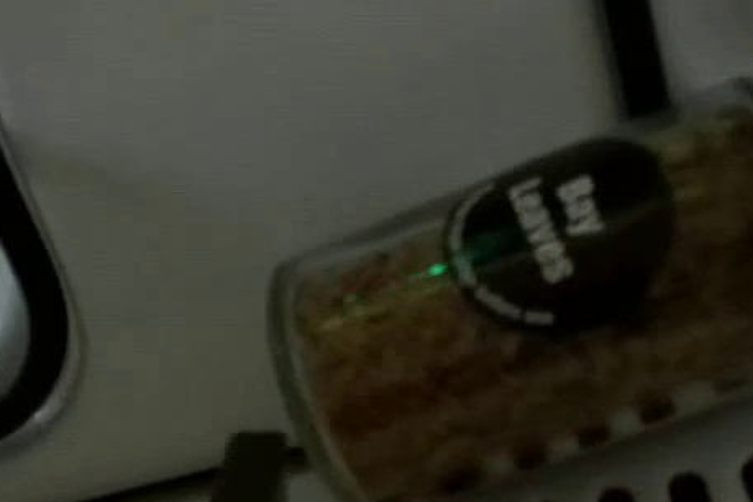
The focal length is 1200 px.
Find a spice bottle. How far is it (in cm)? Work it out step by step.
Position in the image: (565, 278)
Opposite edges: (566, 149), (677, 417)
Size in the image = sqrt((677 - 566)^2 + (417 - 149)^2) = 290 px
True size ≈ 4.1 cm
Depth = focal length * true size / size in the image = 1200 * 4.1 / 290 = 17.0 cm
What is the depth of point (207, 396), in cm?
21.4
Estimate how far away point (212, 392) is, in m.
0.21
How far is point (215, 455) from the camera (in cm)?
22.0
